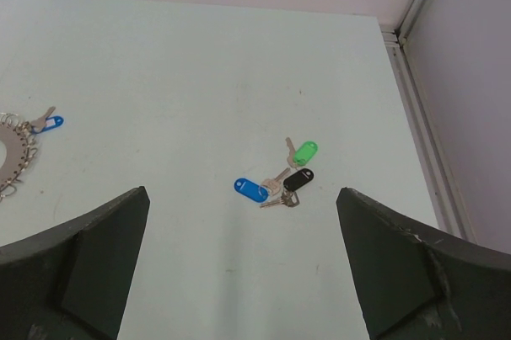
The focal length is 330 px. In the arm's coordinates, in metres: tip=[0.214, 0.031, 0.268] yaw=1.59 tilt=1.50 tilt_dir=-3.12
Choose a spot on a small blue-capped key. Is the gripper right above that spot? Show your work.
Small blue-capped key: pixel (244, 185)
Going straight down, the gripper lands at: (237, 310)
Offset right in the picture ≈ 0.006 m
Offset up in the picture ≈ 0.156 m
Picture right, in the arm's axes = (cos(yaw), sin(yaw)) = (cos(1.59), sin(1.59)) = (-0.019, 1.000)
Picture up, in the arm's axes = (-sin(yaw), cos(yaw)) = (-1.000, -0.019)
Move = offset right × picture right + offset up × picture up = 0.006 × (-0.019, 1.000) + 0.156 × (-1.000, -0.019) = (-0.156, 0.003) m
New position = tip + move = (0.214, 0.031) + (-0.156, 0.003) = (0.058, 0.034) m
Distance to move = √((-0.156)² + 0.003²) = 0.156 m
Lined up (within 0.02 m)? 0.156 ≥ 0.02, so no
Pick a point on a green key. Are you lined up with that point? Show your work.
Green key: pixel (307, 151)
Going straight down, the gripper lands at: (237, 310)
Offset right in the picture ≈ 0.099 m
Offset up in the picture ≈ 0.217 m
Picture right, in the arm's axes = (cos(yaw), sin(yaw)) = (cos(1.59), sin(1.59)) = (-0.019, 1.000)
Picture up, in the arm's axes = (-sin(yaw), cos(yaw)) = (-1.000, -0.019)
Move = offset right × picture right + offset up × picture up = 0.099 × (-0.019, 1.000) + 0.217 × (-1.000, -0.019) = (-0.219, 0.095) m
New position = tip + move = (0.214, 0.031) + (-0.219, 0.095) = (-0.005, 0.126) m
Distance to move = √((-0.219)² + 0.095²) = 0.239 m
Lined up (within 0.02 m)? 0.239 ≥ 0.02, so no
